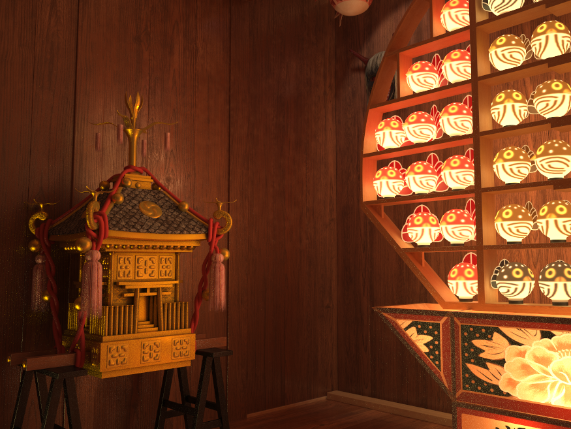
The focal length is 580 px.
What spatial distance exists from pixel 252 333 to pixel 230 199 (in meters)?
0.73

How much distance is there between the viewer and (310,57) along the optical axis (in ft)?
11.7

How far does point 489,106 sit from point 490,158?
0.21 metres

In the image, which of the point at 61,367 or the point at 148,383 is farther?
the point at 148,383

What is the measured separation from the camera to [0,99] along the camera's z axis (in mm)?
2434

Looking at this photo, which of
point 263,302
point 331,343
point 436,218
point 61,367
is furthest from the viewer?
point 331,343

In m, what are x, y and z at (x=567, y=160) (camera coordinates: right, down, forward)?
(0.98, -0.19, 1.93)

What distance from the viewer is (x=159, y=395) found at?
278 cm

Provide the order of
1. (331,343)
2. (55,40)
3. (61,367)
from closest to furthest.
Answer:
(61,367), (55,40), (331,343)

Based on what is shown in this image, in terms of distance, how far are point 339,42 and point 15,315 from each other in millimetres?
2441

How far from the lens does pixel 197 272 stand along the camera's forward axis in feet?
9.70

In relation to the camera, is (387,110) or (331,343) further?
(331,343)

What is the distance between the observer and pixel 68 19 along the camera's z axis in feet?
8.62

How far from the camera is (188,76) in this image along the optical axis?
3.00 m

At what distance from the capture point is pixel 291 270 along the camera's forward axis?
11.0 ft

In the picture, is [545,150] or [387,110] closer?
[545,150]

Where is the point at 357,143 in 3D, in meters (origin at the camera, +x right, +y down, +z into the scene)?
(0.44, -0.44, 3.53)

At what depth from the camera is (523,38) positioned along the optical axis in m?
2.18

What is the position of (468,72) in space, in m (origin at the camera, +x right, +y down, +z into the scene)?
(0.74, -0.58, 2.28)

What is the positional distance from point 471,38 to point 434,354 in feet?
4.08

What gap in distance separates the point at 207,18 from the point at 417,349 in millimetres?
2022

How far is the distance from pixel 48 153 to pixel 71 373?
995mm

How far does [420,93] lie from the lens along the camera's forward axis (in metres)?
2.41
